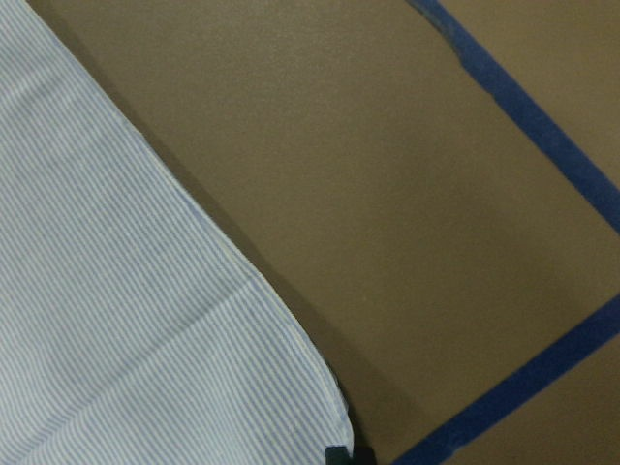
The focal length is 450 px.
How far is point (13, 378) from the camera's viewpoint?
7.60 inches

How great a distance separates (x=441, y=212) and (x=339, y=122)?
5.2cm

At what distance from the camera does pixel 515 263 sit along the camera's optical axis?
0.16m

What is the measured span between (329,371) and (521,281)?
0.08 meters

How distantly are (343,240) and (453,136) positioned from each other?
5.6cm

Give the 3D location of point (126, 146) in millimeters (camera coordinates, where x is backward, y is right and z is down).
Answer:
(-191, -79, -36)

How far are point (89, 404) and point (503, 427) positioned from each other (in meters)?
0.16

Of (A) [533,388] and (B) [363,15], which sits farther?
(B) [363,15]

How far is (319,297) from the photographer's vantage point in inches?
6.74

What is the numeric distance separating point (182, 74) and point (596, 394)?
198mm

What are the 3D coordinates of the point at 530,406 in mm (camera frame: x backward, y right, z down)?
(-154, 76, 61)

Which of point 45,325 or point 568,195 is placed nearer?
point 568,195

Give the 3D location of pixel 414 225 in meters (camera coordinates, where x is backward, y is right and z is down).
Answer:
(-0.166, 0.038, -0.002)

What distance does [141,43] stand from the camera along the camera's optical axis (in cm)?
19.5

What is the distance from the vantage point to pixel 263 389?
167 millimetres

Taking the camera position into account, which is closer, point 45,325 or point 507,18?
point 507,18

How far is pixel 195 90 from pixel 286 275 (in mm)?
87

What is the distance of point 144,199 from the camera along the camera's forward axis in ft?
0.61

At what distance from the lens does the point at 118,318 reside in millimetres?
185

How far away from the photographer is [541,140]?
16.0 centimetres

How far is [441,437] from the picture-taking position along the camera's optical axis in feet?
0.52
